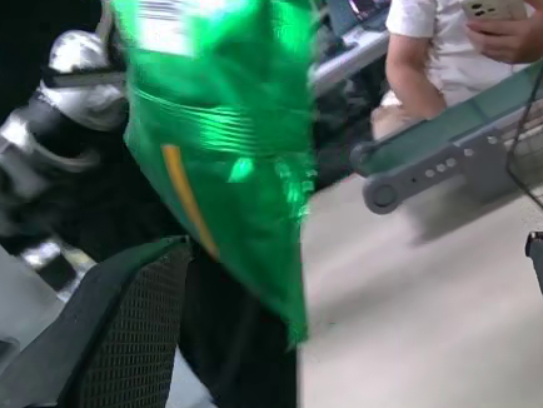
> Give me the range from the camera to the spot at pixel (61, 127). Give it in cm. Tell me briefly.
Measured from the camera, the spot at pixel (61, 127) is 37.5 cm away.
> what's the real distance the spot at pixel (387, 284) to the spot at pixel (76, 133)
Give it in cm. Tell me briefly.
Going straight from the spot at pixel (387, 284) to the spot at pixel (76, 133) covers 27.9 cm.
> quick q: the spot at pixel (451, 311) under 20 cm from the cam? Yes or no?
No.
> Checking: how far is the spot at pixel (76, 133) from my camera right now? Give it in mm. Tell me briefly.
Seen from the camera, the spot at pixel (76, 133) lies at a depth of 379 mm.
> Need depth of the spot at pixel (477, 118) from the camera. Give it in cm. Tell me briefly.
Along the camera's viewing axis, the spot at pixel (477, 118) is 45.4 cm out.
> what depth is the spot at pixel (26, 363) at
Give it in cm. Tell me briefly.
Seen from the camera, the spot at pixel (26, 363) lies at a depth of 6.3 cm.
